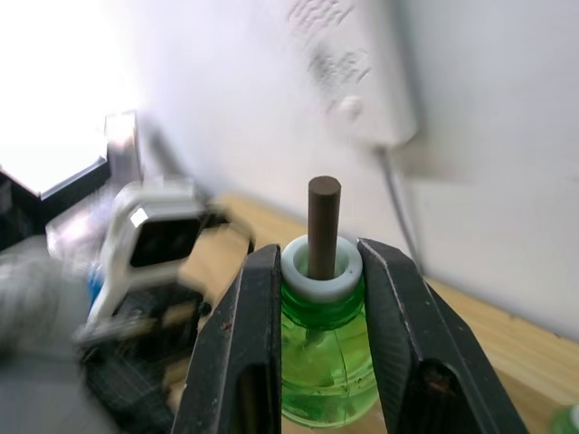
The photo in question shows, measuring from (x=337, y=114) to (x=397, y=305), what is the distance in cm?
24.8

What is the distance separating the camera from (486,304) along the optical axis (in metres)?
0.32

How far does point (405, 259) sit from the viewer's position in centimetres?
8.2

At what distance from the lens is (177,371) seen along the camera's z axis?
195mm

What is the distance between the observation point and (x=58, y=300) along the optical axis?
0.817 ft

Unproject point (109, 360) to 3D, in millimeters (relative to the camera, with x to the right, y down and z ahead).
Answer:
(-88, 70, 170)

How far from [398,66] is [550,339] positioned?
246 millimetres

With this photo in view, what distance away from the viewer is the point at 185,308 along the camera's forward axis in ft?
0.65

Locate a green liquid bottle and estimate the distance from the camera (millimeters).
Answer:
(319, 348), 97 millimeters

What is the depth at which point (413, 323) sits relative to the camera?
6.5 cm

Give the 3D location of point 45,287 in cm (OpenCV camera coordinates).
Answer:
(-17.3, 5.0, 24.6)

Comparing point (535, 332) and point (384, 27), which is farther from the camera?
point (535, 332)

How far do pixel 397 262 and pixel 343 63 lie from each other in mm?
208

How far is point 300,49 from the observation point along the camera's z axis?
27.1 centimetres

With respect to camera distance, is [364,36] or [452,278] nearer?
[364,36]

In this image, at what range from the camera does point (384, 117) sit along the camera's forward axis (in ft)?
0.85

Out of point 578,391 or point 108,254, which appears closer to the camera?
point 108,254

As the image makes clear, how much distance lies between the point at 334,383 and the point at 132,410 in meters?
0.12
